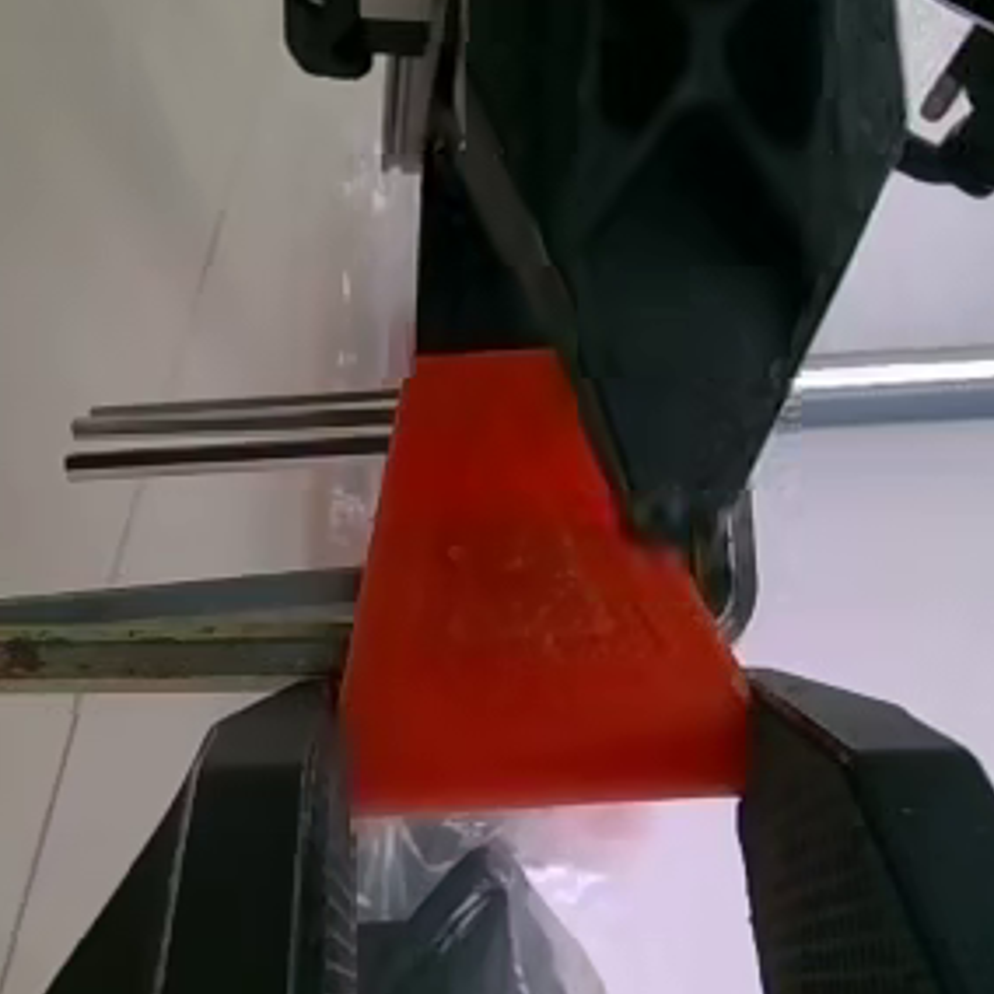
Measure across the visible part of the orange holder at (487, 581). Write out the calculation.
Real span ≈ 2.4 cm
Endpoints: (363, 587), (688, 572)
Span in pixels = sqrt((688 - 363)^2 + (587 - 572)^2) = 325 px
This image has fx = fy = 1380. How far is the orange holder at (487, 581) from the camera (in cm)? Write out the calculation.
Depth = focal length * real span / span in pixels = 1380 * 2.4 / 325 = 10.2 cm
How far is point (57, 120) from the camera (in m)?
0.350
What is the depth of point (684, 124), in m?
0.070
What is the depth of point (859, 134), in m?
0.070
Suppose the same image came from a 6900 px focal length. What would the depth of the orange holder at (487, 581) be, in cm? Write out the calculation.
Depth = focal length * real span / span in pixels = 6900 * 2.4 / 325 = 51.0 cm
